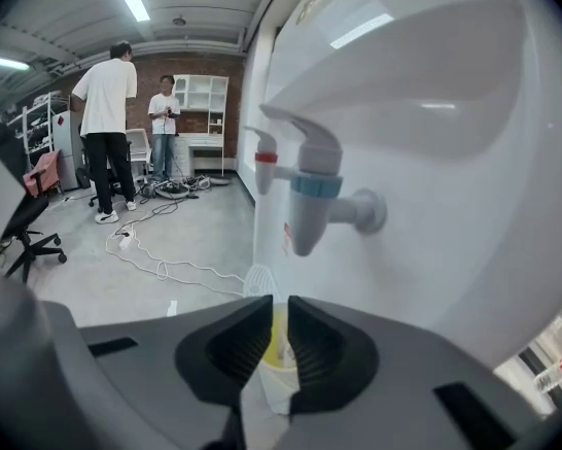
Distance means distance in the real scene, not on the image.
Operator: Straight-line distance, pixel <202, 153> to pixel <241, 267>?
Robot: 2.85 m
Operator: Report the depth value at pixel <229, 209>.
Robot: 1.67 m
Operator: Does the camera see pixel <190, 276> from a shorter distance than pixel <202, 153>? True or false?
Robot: true
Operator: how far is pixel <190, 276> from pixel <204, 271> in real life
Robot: 0.09 m
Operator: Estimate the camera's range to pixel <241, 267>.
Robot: 0.96 m
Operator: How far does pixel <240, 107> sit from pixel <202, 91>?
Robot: 0.79 m
